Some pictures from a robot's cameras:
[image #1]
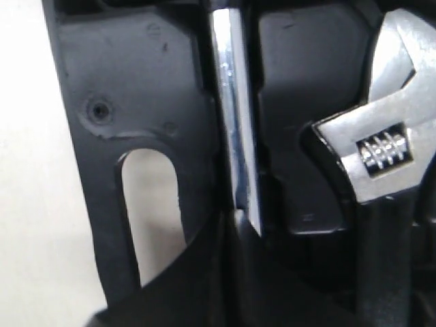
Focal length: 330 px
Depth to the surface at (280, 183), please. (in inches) 4.7 inches.
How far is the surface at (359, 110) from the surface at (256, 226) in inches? 2.1 inches.
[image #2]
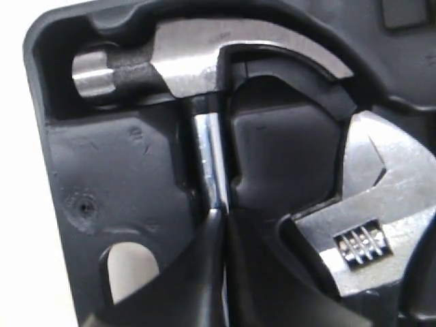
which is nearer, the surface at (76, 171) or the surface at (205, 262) The surface at (205, 262).
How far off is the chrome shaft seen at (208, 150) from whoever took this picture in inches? 4.6 inches.
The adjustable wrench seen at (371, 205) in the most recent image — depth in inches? 4.3 inches.
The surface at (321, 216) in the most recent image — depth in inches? 4.4 inches.
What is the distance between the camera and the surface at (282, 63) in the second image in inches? 5.0 inches.
